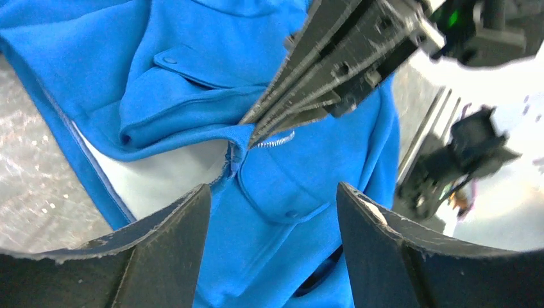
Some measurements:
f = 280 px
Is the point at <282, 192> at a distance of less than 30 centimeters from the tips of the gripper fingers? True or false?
True.
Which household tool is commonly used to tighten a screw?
A screwdriver
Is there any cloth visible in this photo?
Yes, there is cloth in view.
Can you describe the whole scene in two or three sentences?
A crumpled piece of blue fabric lies spread over a surface, with something white showing beneath part of it. A dark gripper with ribbed fingers reaches in from the upper right and touches the cloth. Two black fingertips of the camera's own gripper are visible along the bottom edge.
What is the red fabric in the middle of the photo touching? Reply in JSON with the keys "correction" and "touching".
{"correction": "The fabric is blue, not red", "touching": "a dark gripper with ribbed fingers"}
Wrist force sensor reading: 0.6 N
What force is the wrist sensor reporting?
0.6 N
